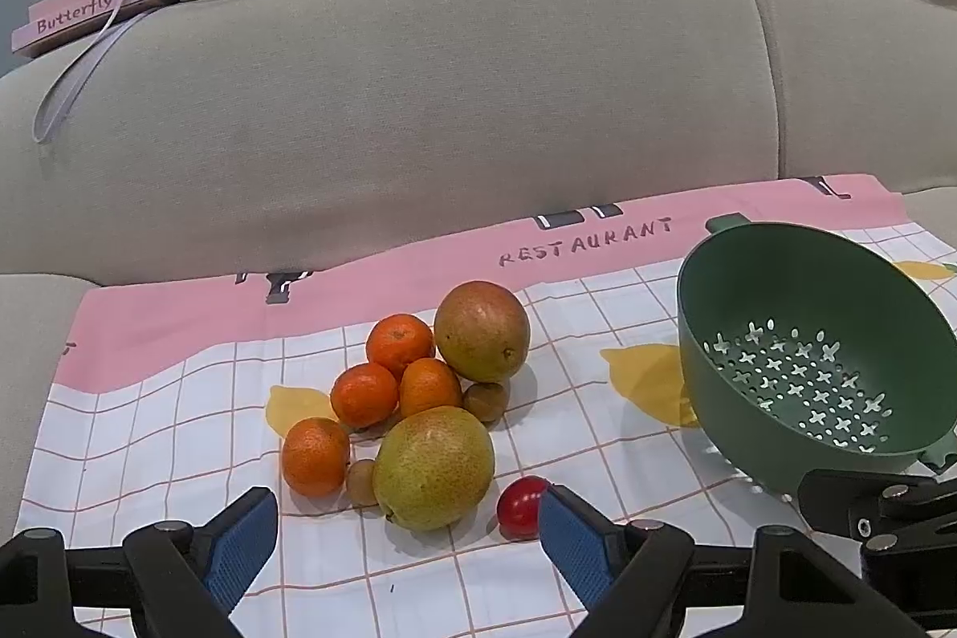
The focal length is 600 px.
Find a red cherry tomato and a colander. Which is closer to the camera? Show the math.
Red cherry tomato: at (517, 505), depth ≈ 30.4 cm
Colander: at (816, 357), depth ≈ 35.9 cm
Comparison: 30.4 < 35.9
Answer: red cherry tomato
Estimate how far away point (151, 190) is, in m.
0.542
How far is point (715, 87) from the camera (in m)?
0.518
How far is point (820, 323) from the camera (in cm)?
35.6
